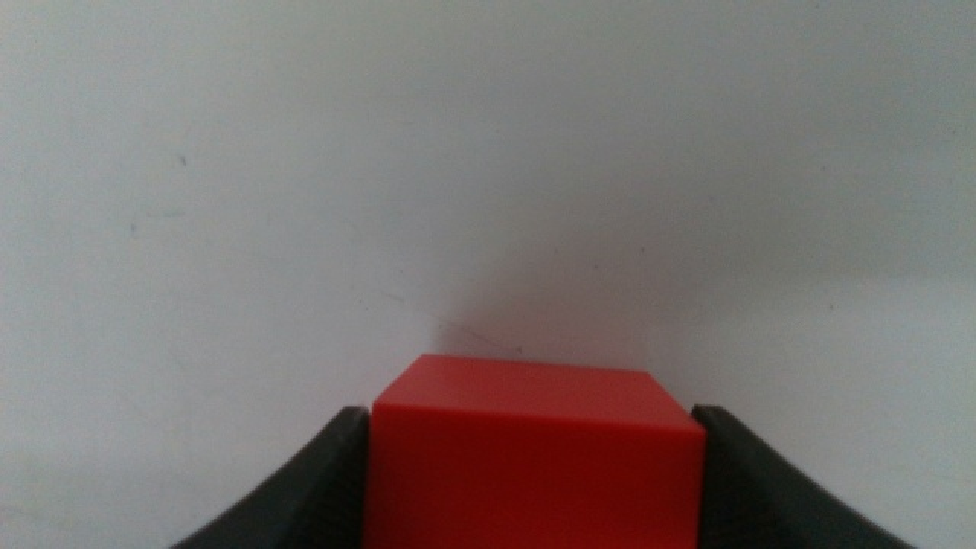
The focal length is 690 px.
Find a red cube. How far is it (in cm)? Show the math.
Pixel: (534, 456)
Edges: (369, 452), (703, 452)
Apparent span = 703 - 369 = 334 px
Physical span ≈ 5.2 cm
Depth = focal length * physical span / apparent span = 690 * 5.2 / 334 = 10.7 cm
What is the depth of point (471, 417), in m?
0.110
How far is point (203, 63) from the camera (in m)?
0.160
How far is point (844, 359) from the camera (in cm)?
15.1
